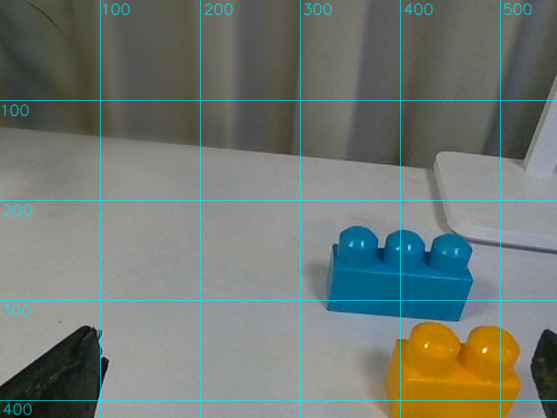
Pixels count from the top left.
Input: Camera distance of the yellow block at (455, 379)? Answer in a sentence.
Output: The depth of the yellow block at (455, 379) is 28.1 cm.
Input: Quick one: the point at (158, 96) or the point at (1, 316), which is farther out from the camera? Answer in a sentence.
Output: Of the point at (1, 316) and the point at (158, 96), the more distant from the viewpoint is the point at (158, 96).
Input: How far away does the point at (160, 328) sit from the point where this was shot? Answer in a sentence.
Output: The point at (160, 328) sits 35.9 cm from the camera.
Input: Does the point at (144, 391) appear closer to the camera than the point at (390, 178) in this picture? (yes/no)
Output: yes
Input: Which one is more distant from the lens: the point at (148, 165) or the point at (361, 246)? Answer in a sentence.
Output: Of the two, the point at (148, 165) and the point at (361, 246), the farther is the point at (148, 165).
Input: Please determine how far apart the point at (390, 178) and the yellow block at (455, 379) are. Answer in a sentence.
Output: The straight-line distance between the point at (390, 178) and the yellow block at (455, 379) is 34.1 cm.
